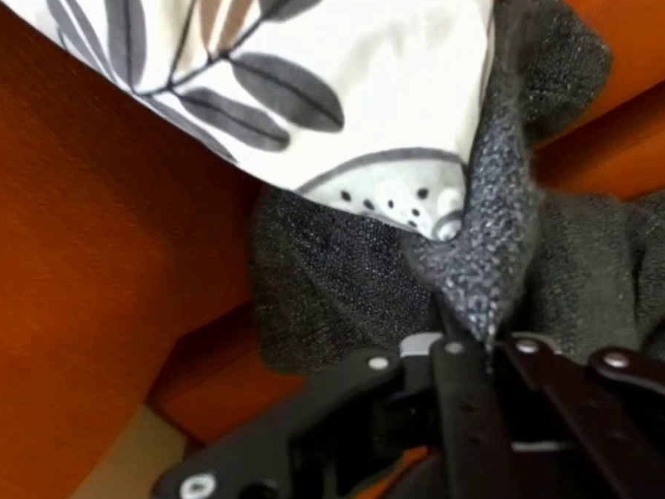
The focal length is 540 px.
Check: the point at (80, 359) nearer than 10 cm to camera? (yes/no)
No
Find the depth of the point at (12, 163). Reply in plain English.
The estimated depth of the point at (12, 163) from the camera is 24.9 cm.
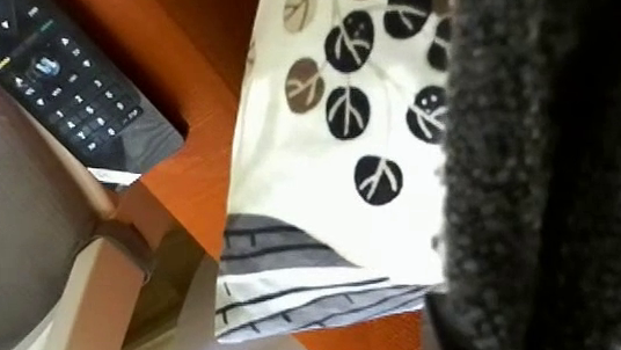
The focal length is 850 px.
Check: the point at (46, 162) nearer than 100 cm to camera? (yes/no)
Yes
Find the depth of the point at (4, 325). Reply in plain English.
The estimated depth of the point at (4, 325) from the camera is 77.5 cm.
